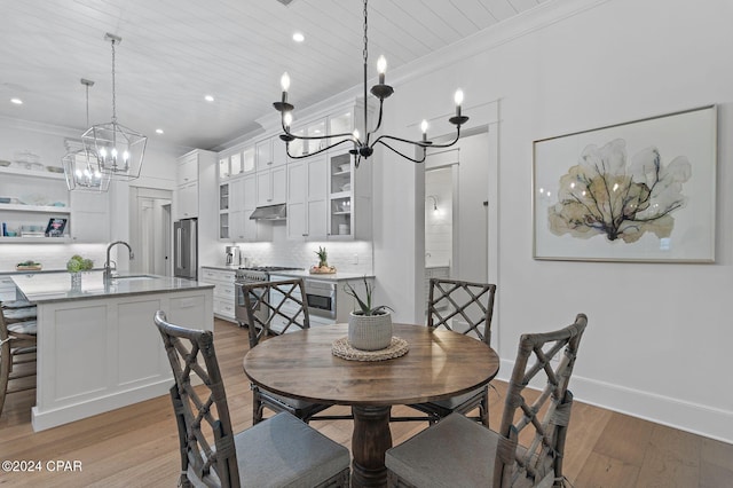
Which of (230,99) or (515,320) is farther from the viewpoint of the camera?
(230,99)

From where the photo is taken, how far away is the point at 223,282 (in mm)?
5746

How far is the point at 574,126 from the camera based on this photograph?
2.77 meters

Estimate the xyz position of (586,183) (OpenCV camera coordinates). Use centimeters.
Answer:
(168, -46, 269)

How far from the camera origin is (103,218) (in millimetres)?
5957

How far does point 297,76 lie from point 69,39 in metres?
2.05

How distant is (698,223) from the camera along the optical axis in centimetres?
226

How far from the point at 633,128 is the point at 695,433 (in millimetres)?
2047

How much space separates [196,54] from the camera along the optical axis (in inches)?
136

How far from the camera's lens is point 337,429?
7.80ft

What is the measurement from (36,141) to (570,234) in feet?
24.4

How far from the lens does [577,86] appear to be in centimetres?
276

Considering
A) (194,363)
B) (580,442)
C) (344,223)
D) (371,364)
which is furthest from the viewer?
(344,223)

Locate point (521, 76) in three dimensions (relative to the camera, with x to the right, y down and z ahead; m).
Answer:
(1.33, -1.44, 3.04)

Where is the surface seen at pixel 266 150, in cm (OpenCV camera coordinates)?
(-152, -141, 536)

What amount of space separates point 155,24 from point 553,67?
131 inches

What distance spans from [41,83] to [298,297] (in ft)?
12.7

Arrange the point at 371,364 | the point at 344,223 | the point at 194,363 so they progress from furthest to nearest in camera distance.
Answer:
the point at 344,223 > the point at 371,364 > the point at 194,363

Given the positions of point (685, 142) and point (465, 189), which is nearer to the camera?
point (685, 142)

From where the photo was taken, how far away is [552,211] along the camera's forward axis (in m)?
2.87

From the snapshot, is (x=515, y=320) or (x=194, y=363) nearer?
(x=194, y=363)

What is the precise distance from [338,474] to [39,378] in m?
2.40

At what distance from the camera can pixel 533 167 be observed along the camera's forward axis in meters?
2.98
